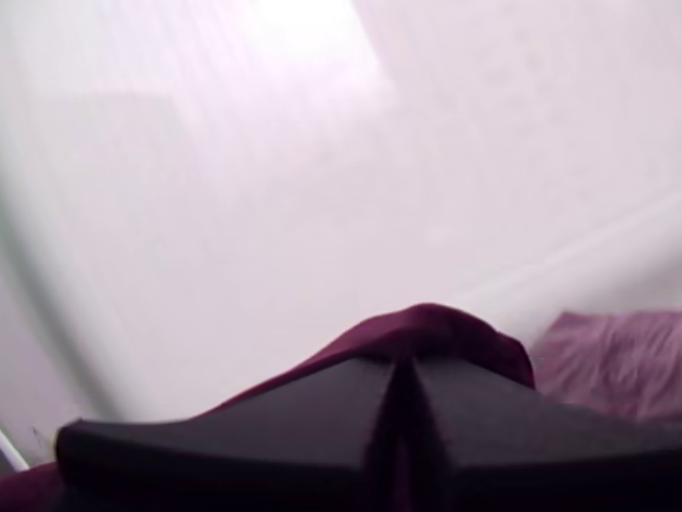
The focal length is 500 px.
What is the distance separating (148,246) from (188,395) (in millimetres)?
288

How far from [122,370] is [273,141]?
546 mm

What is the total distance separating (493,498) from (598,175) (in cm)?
71.0

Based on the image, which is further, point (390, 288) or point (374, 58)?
point (390, 288)

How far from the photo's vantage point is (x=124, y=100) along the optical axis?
2.357ft

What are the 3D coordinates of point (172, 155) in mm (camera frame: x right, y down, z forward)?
(-265, -152, 733)

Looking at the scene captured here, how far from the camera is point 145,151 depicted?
73.9 centimetres

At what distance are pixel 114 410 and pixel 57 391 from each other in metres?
0.162

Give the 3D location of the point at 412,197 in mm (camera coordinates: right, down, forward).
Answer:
(101, -83, 694)

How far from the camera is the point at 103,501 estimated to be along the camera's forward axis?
0.042m

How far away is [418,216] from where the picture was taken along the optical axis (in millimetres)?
702

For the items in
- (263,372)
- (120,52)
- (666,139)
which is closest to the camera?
(666,139)

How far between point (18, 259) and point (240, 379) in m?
0.524

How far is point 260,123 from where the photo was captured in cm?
69.5

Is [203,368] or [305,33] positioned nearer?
[305,33]

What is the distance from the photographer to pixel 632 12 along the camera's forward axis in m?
0.549

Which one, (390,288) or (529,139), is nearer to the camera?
(529,139)

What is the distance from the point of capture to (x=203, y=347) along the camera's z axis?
83.6cm

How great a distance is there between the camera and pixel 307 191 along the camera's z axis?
717 millimetres

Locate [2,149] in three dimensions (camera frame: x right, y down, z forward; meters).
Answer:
(-0.672, -0.190, 0.791)

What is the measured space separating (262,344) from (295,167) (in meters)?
0.301

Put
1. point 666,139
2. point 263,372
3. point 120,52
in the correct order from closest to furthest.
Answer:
point 666,139, point 120,52, point 263,372

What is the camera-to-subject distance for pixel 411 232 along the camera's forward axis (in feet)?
2.335
